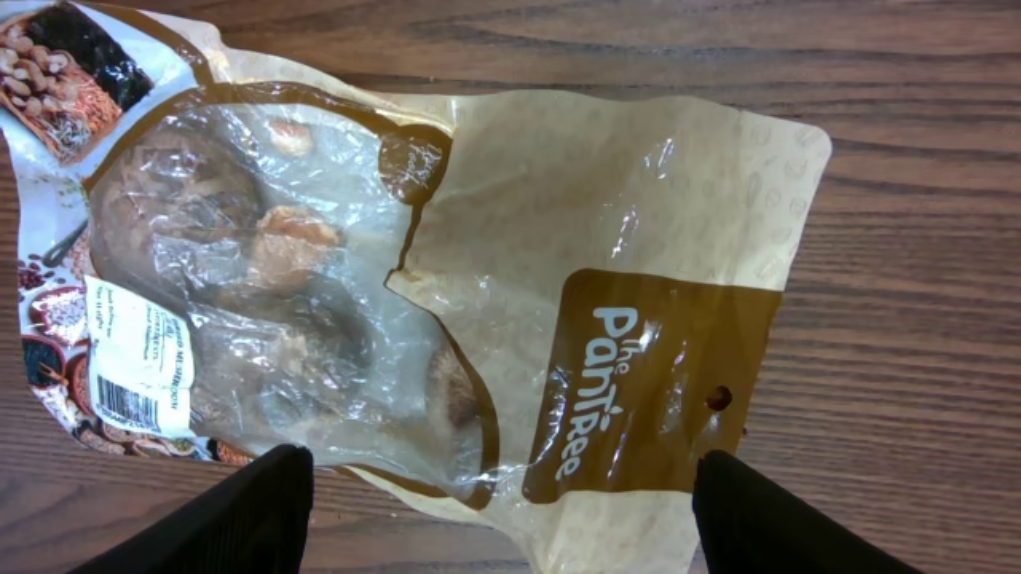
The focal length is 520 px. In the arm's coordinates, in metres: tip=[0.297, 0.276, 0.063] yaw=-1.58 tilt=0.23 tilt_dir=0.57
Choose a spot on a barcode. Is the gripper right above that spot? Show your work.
Barcode: at (125, 405)
Going straight down, the gripper lands at: (527, 379)
Error right in the picture ≈ -0.127 m
Error up in the picture ≈ -0.019 m
Picture right, in the arm's axes = (cos(yaw), sin(yaw)) = (cos(-1.58), sin(-1.58)) = (-0.009, -1.000)
Picture up, in the arm's axes = (-sin(yaw), cos(yaw)) = (1.000, -0.009)
Move = error right * picture right + error up * picture up = -0.127 * (-0.009, -1.000) + (-0.019) * (1.000, -0.009) = (-0.018, 0.127) m
New position = tip + move = (0.297, 0.276) + (-0.018, 0.127) = (0.279, 0.403) m
Distance to move = sqrt((-0.018)^2 + 0.127^2) = 0.128 m
Lined up (within 0.02 m)? 0.128 >= 0.02, so no
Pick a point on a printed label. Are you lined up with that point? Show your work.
Printed label: at (139, 359)
Going straight down, the gripper lands at: (527, 379)
Error right in the picture ≈ -0.118 m
Error up in the picture ≈ -0.003 m
Picture right, in the arm's axes = (cos(yaw), sin(yaw)) = (cos(-1.58), sin(-1.58)) = (-0.009, -1.000)
Picture up, in the arm's axes = (-sin(yaw), cos(yaw)) = (1.000, -0.009)
Move = error right * picture right + error up * picture up = -0.118 * (-0.009, -1.000) + (-0.003) * (1.000, -0.009) = (-0.002, 0.118) m
New position = tip + move = (0.297, 0.276) + (-0.002, 0.118) = (0.295, 0.394) m
Distance to move = sqrt((-0.002)^2 + 0.118^2) = 0.118 m
Lined up (within 0.02 m)? 0.118 >= 0.02, so no
